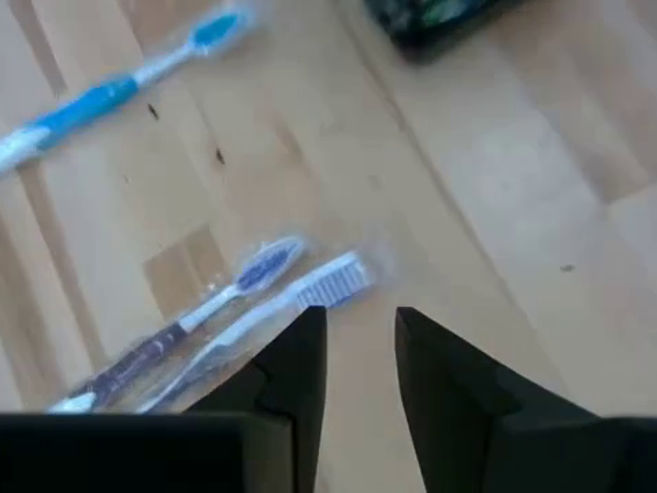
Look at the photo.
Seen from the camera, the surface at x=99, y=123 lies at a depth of 213 mm.
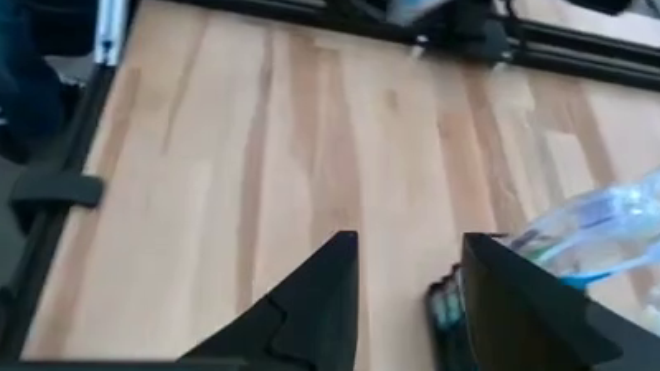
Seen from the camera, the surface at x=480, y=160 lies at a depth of 544 mm.
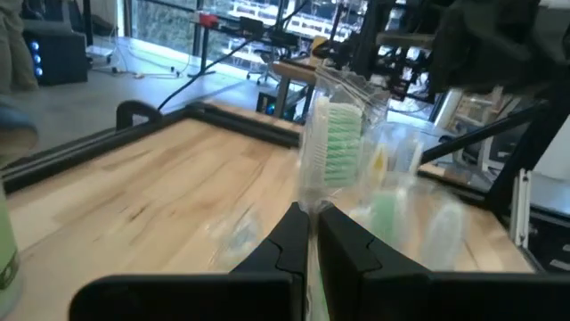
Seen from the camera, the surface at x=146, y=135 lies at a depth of 576 mm.
